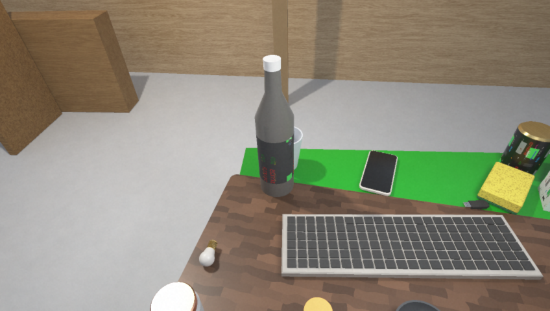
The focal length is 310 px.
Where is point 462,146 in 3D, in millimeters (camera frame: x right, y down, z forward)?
(1211, -57, 2033)

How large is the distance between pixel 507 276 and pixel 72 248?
68.01 inches

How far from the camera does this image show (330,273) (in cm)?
53.7

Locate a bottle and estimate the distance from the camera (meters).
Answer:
(275,133), 0.584 meters

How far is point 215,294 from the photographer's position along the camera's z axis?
0.528m

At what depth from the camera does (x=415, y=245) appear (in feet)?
1.865

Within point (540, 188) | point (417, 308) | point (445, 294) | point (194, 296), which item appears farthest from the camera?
point (540, 188)

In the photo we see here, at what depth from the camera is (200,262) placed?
55.6 cm

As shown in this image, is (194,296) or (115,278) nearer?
(194,296)

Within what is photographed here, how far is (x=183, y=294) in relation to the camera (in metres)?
0.423

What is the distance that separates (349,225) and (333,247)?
2.42 inches

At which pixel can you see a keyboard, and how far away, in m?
[403, 247], 0.566 m

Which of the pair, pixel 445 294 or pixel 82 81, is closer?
pixel 445 294

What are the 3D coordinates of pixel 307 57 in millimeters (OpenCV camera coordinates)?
(285, -849, 2731)

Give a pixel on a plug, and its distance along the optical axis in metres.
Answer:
[476, 205], 0.646 metres

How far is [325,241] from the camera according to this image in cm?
58.0

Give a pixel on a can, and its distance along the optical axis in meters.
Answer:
(528, 147), 0.671 meters

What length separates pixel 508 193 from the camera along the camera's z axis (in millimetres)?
640

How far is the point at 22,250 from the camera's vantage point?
60.47 inches

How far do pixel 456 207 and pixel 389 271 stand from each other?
0.236 meters

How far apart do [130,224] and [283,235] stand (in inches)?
51.55
